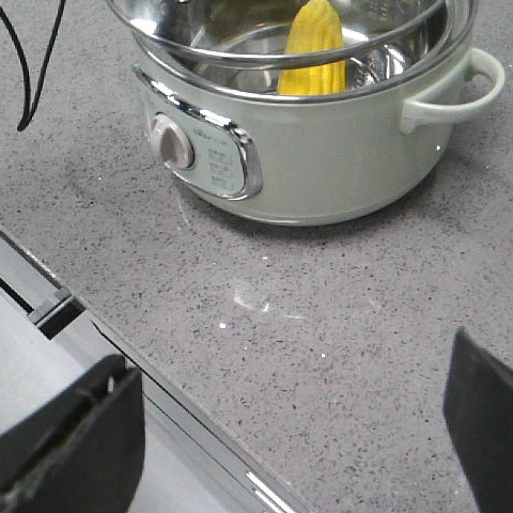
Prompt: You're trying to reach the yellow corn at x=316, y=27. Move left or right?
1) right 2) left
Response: 1

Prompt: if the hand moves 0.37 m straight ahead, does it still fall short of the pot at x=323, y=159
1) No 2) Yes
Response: 1

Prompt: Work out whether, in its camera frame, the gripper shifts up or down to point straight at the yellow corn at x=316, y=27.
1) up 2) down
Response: 1

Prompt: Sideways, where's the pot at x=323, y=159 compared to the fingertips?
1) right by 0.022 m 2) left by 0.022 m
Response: 1

